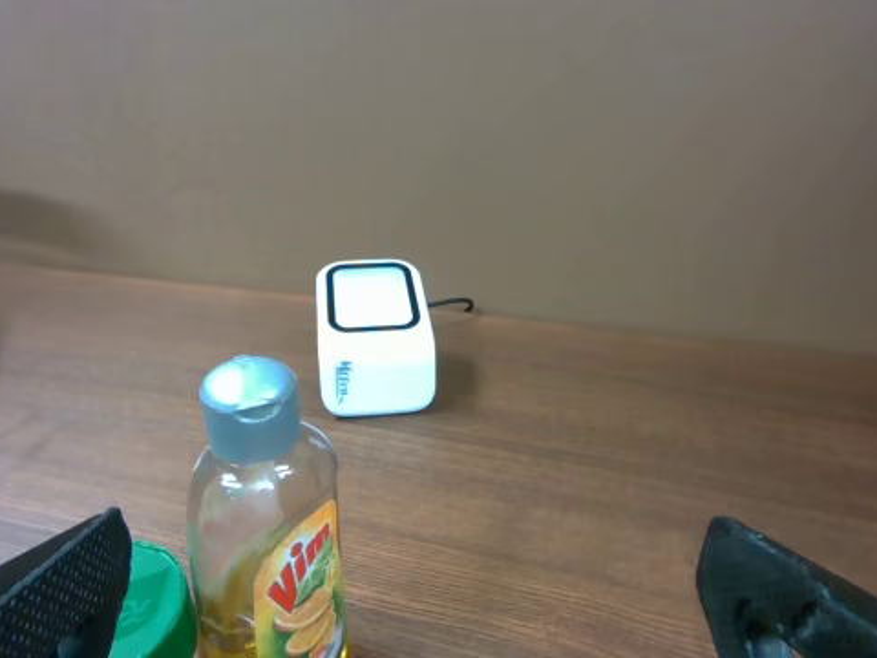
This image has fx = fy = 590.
State which side of the image the bottle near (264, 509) should be moved toward to align with the gripper.
right
How do I get the bottle near (264, 509) to the location of the green lid near (158, 618)? Answer in camera directions: left/right, up/down, forward/back. [m] Use signs: + is left and down and forward.
0.038, 0.040, 0.006
